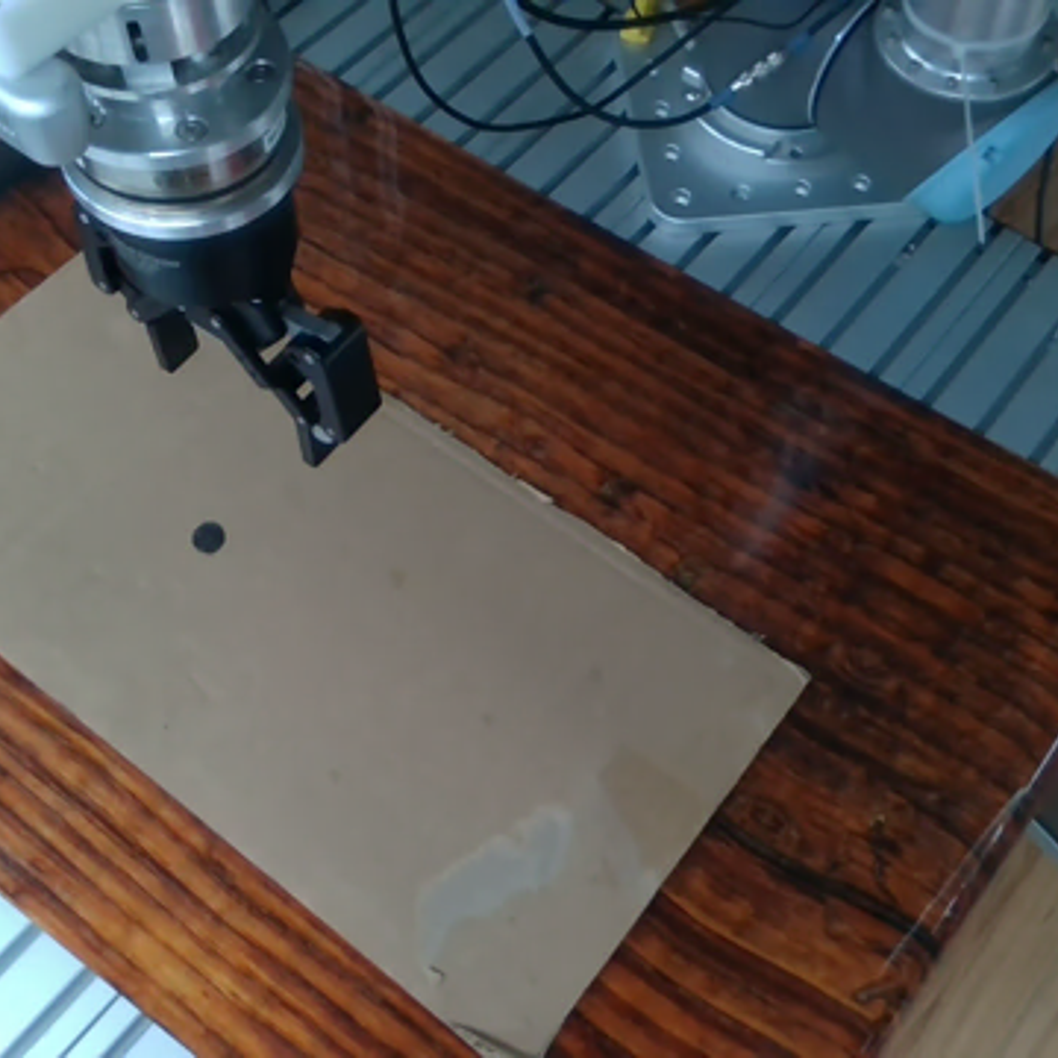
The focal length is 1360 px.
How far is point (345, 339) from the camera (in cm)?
54.6
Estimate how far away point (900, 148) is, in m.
0.88
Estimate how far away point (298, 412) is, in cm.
58.8
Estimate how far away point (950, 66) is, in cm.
81.8
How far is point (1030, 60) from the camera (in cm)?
81.4
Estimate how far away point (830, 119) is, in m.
0.92
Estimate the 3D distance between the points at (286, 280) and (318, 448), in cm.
9.6
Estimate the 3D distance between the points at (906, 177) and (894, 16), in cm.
10.5
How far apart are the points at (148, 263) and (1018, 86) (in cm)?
56.9
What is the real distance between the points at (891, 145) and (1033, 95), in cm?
9.1
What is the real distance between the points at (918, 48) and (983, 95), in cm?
4.9
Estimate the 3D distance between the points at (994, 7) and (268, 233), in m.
0.48
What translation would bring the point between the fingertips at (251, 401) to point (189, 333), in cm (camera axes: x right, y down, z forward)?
-3.1, -3.3, 0.6
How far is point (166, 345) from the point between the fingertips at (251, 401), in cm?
4.7
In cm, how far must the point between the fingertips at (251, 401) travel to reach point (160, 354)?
4.8
